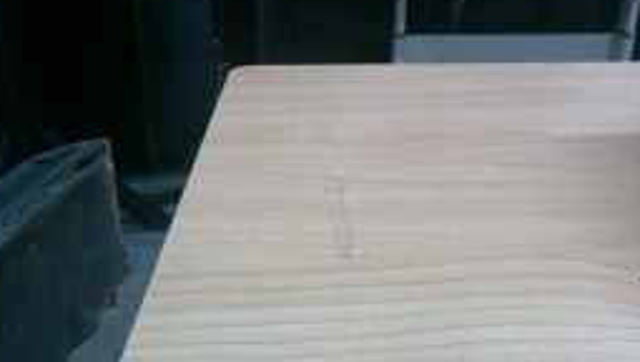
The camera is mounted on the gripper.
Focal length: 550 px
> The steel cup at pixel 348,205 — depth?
not found
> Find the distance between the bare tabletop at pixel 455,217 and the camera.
approx. 0.278 m
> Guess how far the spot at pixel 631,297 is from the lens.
approx. 0.224 m
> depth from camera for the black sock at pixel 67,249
black sock not visible
